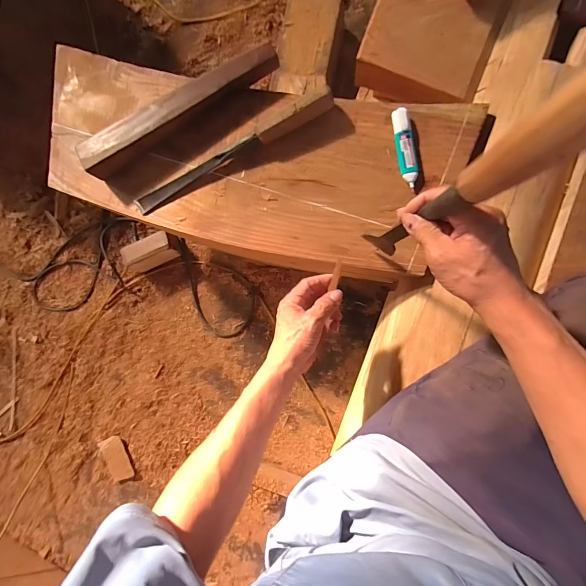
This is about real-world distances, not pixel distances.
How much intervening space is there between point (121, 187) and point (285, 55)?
48.9 centimetres

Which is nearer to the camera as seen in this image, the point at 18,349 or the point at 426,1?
the point at 426,1

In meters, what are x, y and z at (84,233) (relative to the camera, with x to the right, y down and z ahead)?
(-0.582, -0.165, 0.949)

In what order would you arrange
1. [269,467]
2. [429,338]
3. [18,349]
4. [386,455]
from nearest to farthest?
1. [386,455]
2. [429,338]
3. [269,467]
4. [18,349]

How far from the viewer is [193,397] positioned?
0.910 m

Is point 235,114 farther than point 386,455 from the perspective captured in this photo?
Yes

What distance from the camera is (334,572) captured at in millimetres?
233

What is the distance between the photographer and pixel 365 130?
20.53 inches

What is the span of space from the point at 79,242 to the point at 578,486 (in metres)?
1.107

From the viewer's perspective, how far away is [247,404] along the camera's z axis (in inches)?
15.44

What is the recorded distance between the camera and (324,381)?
85.7cm

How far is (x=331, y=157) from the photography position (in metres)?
0.530

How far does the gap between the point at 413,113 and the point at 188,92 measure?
13.47 inches

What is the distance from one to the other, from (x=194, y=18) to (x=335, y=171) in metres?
0.763

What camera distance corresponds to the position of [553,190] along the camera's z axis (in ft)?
1.614

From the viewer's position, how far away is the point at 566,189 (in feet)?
1.644

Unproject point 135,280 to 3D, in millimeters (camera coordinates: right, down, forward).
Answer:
(-430, -33, 928)

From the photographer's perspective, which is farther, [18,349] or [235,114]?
[18,349]

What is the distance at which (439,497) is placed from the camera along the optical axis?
1.064 feet

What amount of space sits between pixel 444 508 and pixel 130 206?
59.6 centimetres

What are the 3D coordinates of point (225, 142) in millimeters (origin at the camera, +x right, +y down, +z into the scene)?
(-109, -243, 548)

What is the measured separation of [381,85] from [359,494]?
1.951 ft

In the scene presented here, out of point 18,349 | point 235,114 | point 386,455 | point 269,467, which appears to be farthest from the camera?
point 18,349
